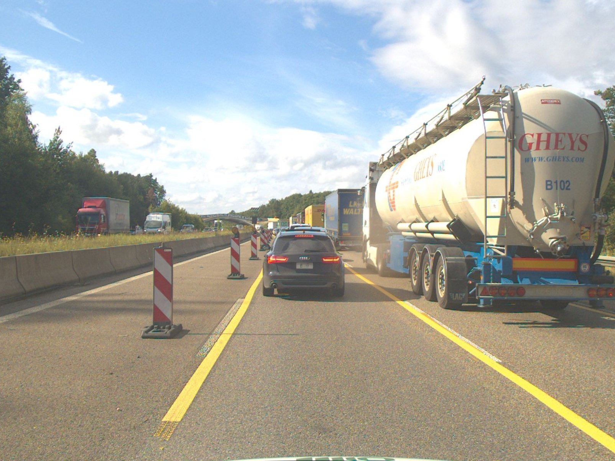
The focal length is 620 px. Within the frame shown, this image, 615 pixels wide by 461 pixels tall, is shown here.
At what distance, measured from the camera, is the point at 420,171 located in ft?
46.1

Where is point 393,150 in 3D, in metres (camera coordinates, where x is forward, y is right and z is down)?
(18.13, 2.52, -2.24)

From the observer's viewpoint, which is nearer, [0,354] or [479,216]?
[0,354]

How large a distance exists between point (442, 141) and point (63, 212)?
63.7 metres

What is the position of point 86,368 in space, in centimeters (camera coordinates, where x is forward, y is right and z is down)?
(688, -244, 146)

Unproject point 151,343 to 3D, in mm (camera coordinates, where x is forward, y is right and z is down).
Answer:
(8687, -2170, 1503)

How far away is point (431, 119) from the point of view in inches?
526

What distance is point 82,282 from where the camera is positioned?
1719 centimetres

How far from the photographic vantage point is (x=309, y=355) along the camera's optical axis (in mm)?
7537

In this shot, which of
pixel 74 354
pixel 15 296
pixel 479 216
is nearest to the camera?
pixel 74 354

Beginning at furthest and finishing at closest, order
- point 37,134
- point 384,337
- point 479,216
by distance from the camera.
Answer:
point 37,134, point 479,216, point 384,337

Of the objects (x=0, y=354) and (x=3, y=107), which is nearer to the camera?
(x=0, y=354)

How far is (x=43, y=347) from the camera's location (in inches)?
309

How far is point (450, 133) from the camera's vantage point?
12.7 m

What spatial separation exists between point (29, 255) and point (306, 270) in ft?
21.8

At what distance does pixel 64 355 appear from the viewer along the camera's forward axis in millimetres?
7336

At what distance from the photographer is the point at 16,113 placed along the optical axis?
205 ft

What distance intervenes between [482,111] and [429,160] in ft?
9.67

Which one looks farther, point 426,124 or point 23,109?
point 23,109

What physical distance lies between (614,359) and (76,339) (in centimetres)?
691

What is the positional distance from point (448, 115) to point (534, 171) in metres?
2.88

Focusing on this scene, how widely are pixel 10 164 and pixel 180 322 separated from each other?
57.6 meters

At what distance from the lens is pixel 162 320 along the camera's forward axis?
29.3ft
